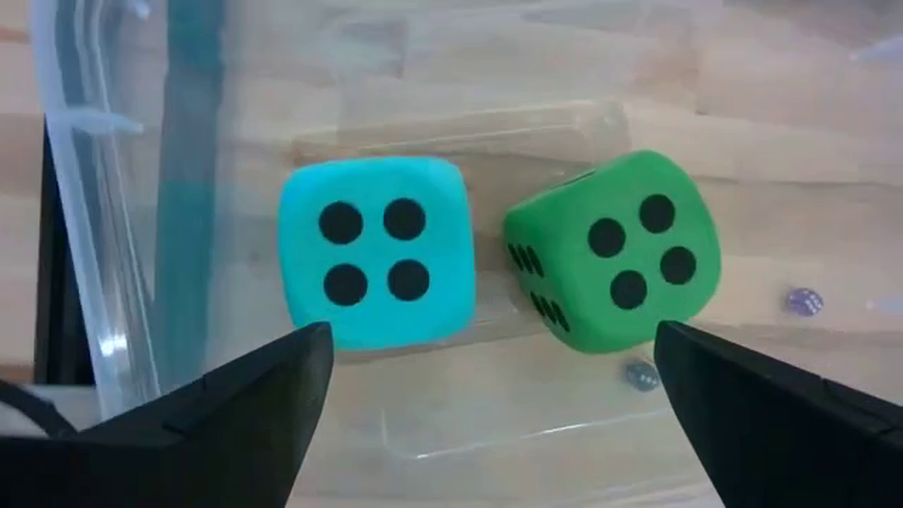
In standard pixel coordinates, does the tiny purple die seen at (804, 302) have a larger x-coordinate than the green die seen at (610, 237)? yes
If the tiny purple die seen at (804, 302) and the green die seen at (610, 237) traded places, would the green die seen at (610, 237) end up to the left or right of the tiny purple die seen at (804, 302)? right
Of the tiny purple die seen at (804, 302) and the green die seen at (610, 237), is the tiny purple die seen at (804, 302) the one that isn't nearer the camera? yes
